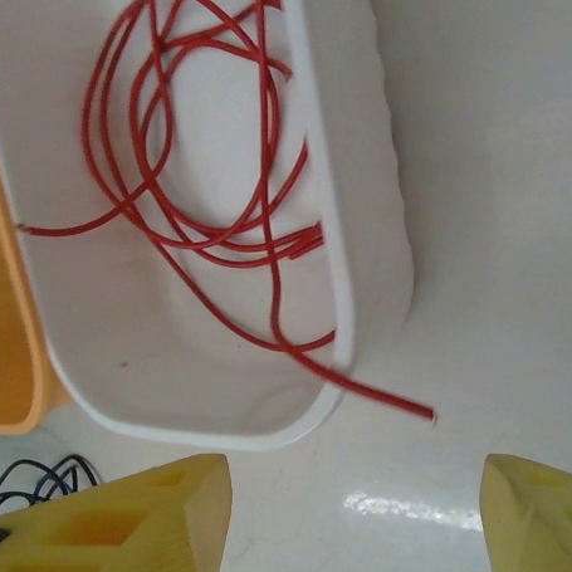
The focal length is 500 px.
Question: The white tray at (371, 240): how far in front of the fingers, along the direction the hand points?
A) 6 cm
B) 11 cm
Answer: A

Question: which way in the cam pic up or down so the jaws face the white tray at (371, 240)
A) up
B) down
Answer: A

